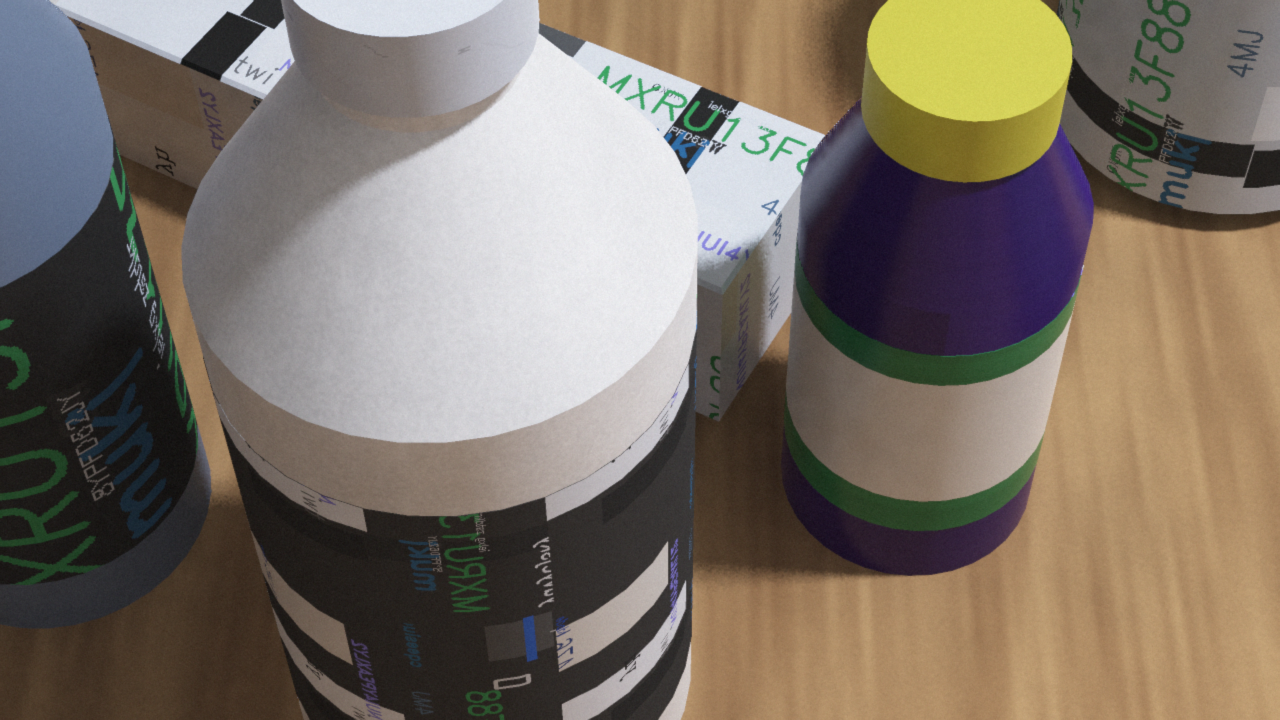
the bottle at (934, 287) camera distance: 335 millimetres
point (275, 568) range from camera: 322 millimetres
point (386, 379) camera depth: 271 millimetres
dist the bottle at (934, 287) to point (386, 379): 100 millimetres
distance from camera to point (873, 625): 391 millimetres
closer to camera (point (149, 231) vs point (178, 495)): Point (178, 495)
depth of point (1279, 142): 424 millimetres
